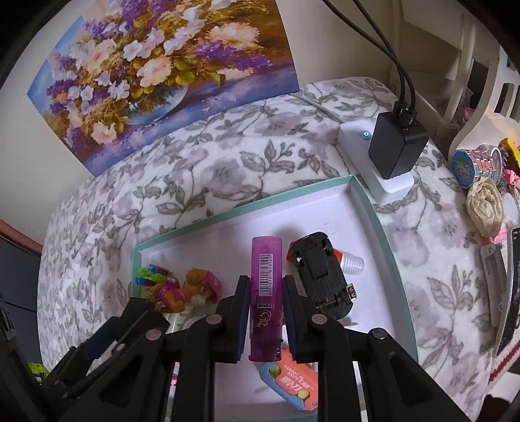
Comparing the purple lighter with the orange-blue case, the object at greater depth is the orange-blue case.
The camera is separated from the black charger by fourteen centimetres.
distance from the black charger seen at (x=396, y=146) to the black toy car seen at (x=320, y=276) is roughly thirteen centimetres
